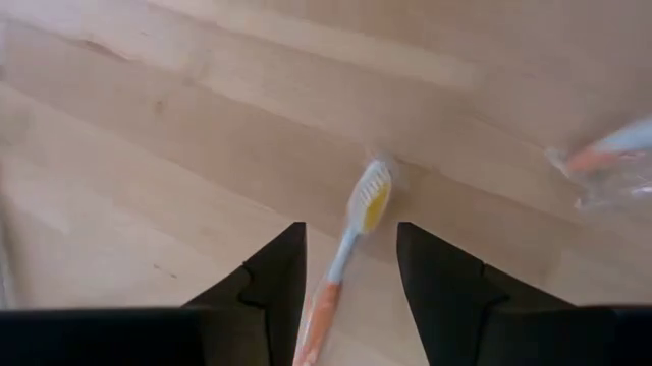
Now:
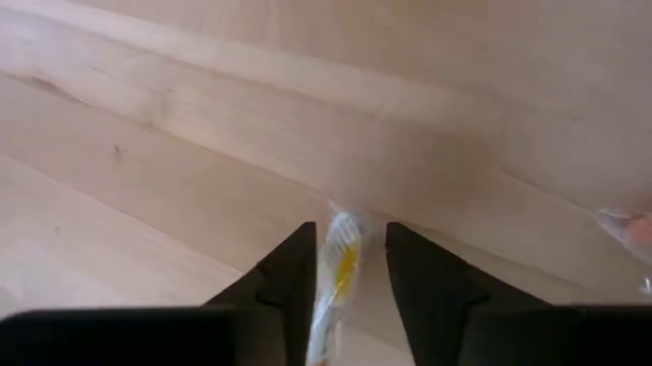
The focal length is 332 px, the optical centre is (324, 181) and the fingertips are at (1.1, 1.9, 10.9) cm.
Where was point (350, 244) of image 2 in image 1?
[382, 183]
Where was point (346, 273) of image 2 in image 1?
[376, 208]
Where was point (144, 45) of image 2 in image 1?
[188, 13]
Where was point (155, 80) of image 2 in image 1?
[196, 44]
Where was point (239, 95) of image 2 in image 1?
[270, 57]
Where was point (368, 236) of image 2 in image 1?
[394, 178]
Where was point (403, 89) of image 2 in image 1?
[406, 53]
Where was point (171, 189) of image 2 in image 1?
[208, 138]
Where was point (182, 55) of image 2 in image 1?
[220, 22]
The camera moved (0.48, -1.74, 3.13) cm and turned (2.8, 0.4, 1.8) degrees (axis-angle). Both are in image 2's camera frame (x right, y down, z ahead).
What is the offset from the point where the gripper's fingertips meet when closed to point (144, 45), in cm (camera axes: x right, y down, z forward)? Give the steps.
Same point in image 1: (188, 13)
Lens distortion: small
Without the rotation = (188, 13) rotated by (-2.8, -0.4, -1.8) degrees = (184, 37)
Shift in x = 184 - 144 = 40 px
Pixels from centre = 184 - 324 = -140 px
Depth = (focal length * move right - pixels from centre * move ahead) / shift = (332 * 0.48 - (-140) * 3.13) / 40 = (159.36 - (-438.2)) / 40 = 597.56 / 40 = 14.9 cm
Right of the camera ~ -8.2 cm
Down from the camera ~ -6.2 cm
From the fingertips = (right, down, depth) - fingertips = (-8.2, -6.2, 14.9) - (1.1, 1.9, 10.9) = (-9.3, -8.1, 4.0) cm
Between the fingers? no
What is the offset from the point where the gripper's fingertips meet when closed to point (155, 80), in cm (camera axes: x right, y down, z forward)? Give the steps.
Same point in image 1: (196, 44)
Lens distortion: small
Without the rotation = (196, 44) rotated by (-2.8, -0.4, -1.8) degrees = (192, 66)
Shift in x = 192 - 155 = 37 px
Pixels from centre = 192 - 324 = -132 px
Depth = (focal length * move right - pixels from centre * move ahead) / shift = (332 * 0.48 - (-132) * 3.13) / 37 = (159.36 - (-413.16)) / 37 = 572.52 / 37 = 15.5 cm
Right of the camera = (x - centre x) * depth / focal length = (155 - 324) * 15.5 / 332 = -7.9 cm
Down from the camera = (y - centre y) * depth / focal length = (80 - 181) * 15.5 / 332 = -4.7 cm
From the fingertips = (right, down, depth) - fingertips = (-7.9, -4.7, 15.5) - (1.1, 1.9, 10.9) = (-9.0, -6.6, 4.6) cm
Between the fingers? no
